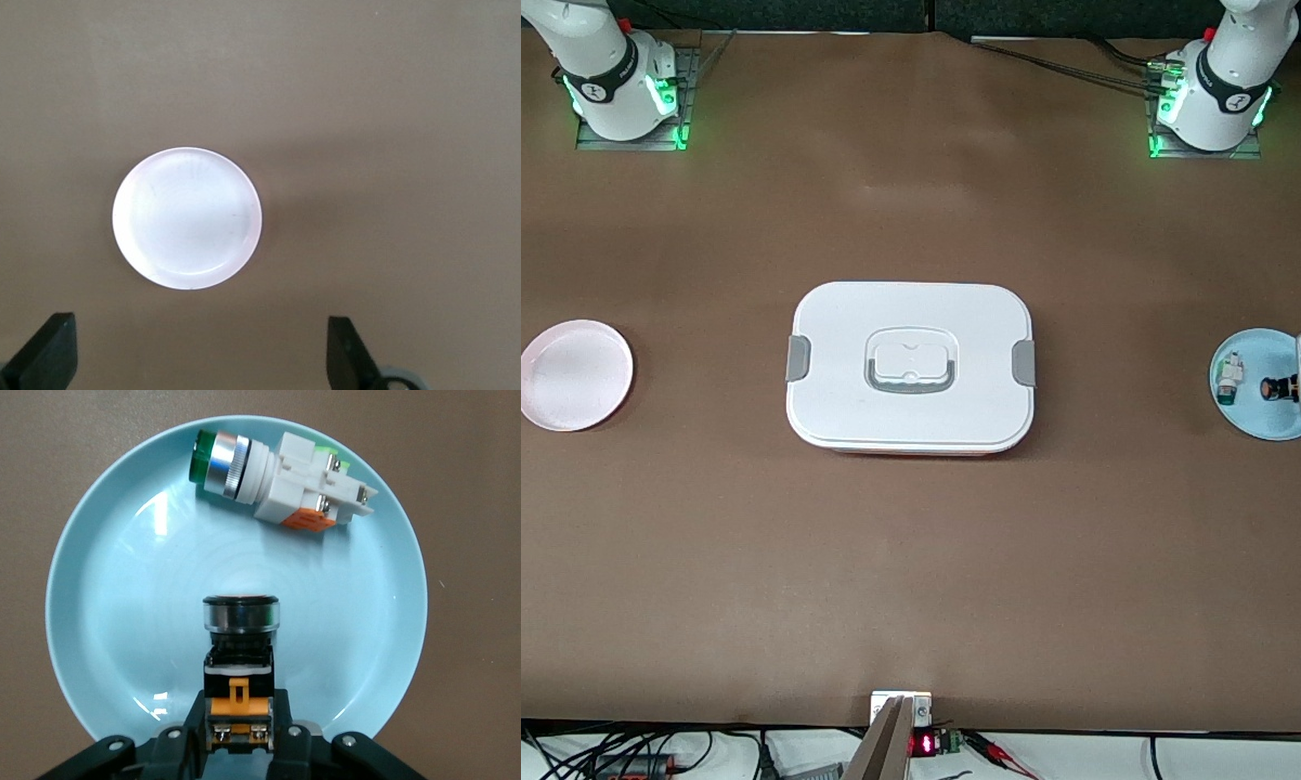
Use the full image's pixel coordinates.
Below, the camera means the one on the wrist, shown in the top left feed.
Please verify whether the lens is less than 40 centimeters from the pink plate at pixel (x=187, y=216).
No
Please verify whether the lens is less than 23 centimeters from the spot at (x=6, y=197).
No
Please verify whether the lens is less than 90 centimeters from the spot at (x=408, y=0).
Yes
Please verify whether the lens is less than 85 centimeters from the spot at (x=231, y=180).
Yes
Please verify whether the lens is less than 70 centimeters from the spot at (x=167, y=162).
Yes
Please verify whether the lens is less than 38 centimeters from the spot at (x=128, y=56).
No
